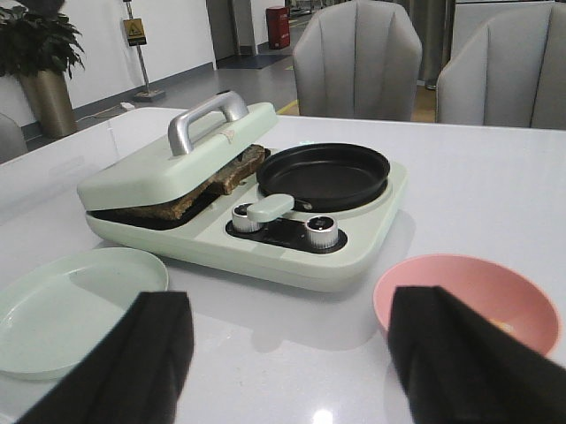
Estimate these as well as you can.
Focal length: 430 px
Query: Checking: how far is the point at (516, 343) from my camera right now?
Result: 7.8 cm.
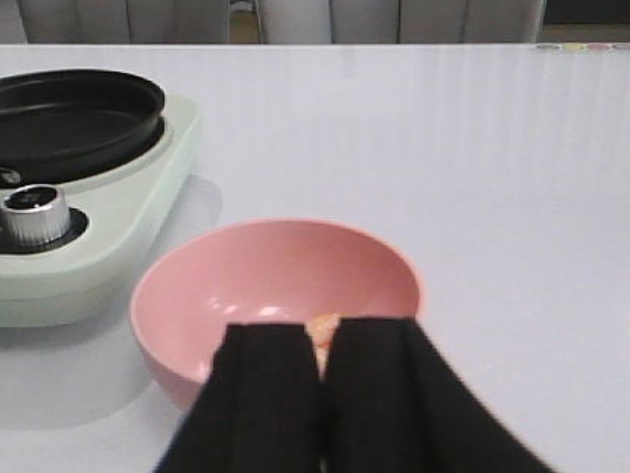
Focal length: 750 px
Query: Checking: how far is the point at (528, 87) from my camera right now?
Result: 73.9 cm.
